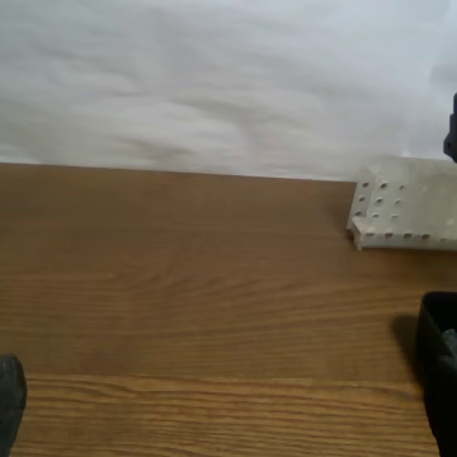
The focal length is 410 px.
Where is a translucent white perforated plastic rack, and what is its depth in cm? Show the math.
Pixel: (429, 205)
Opposite edges: (436, 248), (439, 160)
Size in pixels = sqrt((439 - 436)^2 + (248 - 160)^2) = 88 px
True size ≈ 10.2 cm
Depth = focal length * true size / size in pixels = 410 * 10.2 / 88 = 47.5 cm
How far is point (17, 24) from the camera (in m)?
0.53
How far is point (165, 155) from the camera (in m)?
0.62
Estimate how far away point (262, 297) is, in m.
0.39
